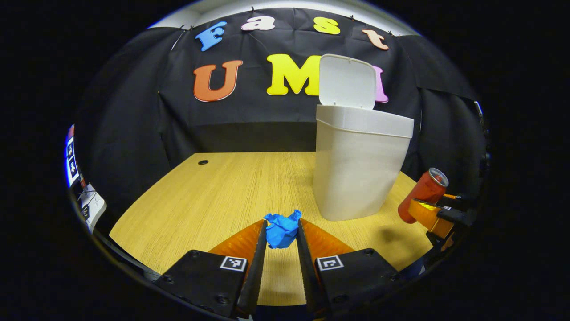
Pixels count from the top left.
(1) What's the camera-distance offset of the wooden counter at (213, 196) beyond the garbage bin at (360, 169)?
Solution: 5.5 in.
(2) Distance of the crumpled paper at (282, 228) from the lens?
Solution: 4.9 in.
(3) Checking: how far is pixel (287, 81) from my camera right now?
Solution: 24.4 in.
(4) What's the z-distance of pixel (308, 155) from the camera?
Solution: 28.8 in.
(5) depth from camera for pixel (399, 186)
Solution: 17.5 in.
